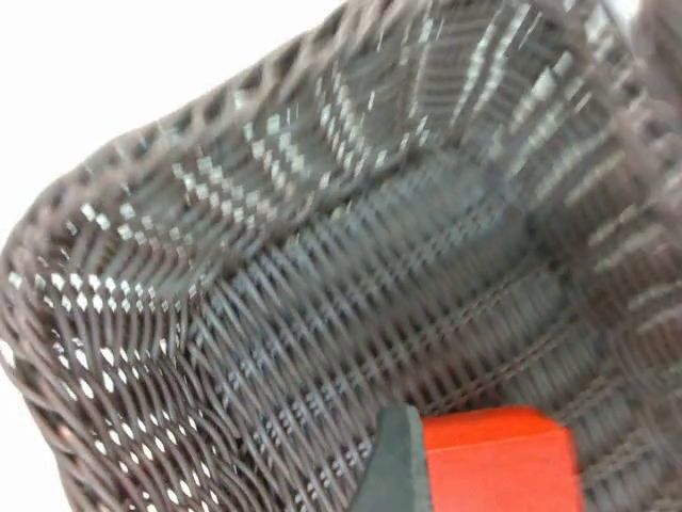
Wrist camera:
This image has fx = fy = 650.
From the camera, how far is the spot at (314, 313)?
[A] 22.5 centimeters
[B] 10.4 centimeters
[C] 48.4 centimeters
A
What's the depth to the spot at (184, 379)?
[A] 93.5 centimeters
[B] 22.7 centimeters
[C] 46.0 centimeters
B
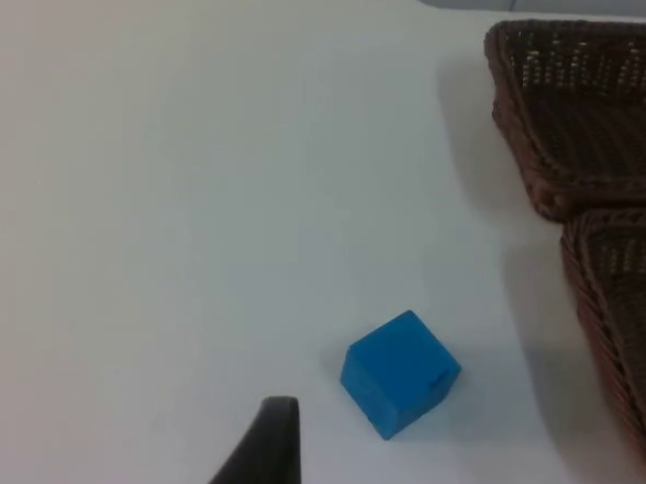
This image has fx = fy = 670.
From the camera, how far is the spot at (171, 349)?
[A] 30.4 centimeters
[B] 87.9 centimeters
[C] 43.3 centimeters
[D] 61.7 centimeters
C
What's the depth to the spot at (185, 191)?
[A] 215.8 centimeters
[B] 134.0 centimeters
[C] 83.1 centimeters
[D] 51.6 centimeters
D
